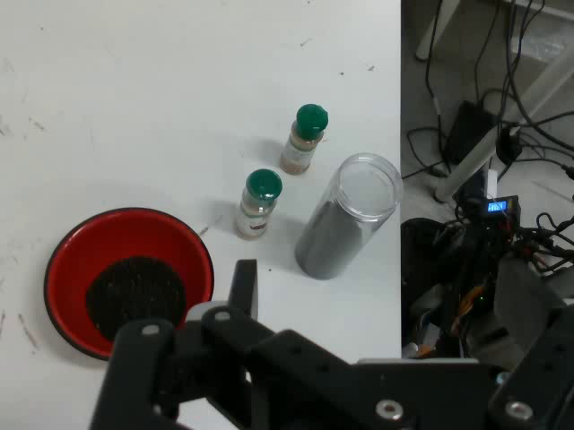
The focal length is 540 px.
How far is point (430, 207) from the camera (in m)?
1.34
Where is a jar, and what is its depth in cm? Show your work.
Location: (264, 185)
Edges: (241, 198), (272, 209)
Apparent span = sqrt((272 - 241)**2 + (209 - 198)**2) = 33 px
Actual span ~ 3.5 cm
Distance from the camera = focal length * actual span / apparent span = 540 * 3.5 / 33 = 57.3 cm
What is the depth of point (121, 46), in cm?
71.0
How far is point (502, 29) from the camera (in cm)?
168.6
